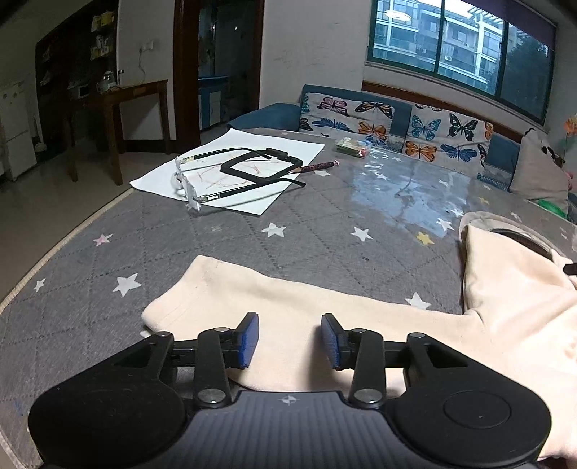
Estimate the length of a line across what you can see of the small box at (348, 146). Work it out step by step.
True size ≈ 6.6 cm
Edge pixels: (335, 143), (369, 151)
Size in the image = √((369 − 335)² + (151 − 143)²) = 35 px
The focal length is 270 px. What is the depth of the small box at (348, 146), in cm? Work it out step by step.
Distance from the camera = focal length × true size / size in the image = 270 × 6.6 / 35 = 50.9 cm
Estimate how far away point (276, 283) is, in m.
0.195
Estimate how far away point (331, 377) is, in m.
0.143
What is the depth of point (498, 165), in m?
1.479
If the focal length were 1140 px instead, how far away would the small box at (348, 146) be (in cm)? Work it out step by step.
Distance from the camera = focal length × true size / size in the image = 1140 × 6.6 / 35 = 215.0 cm
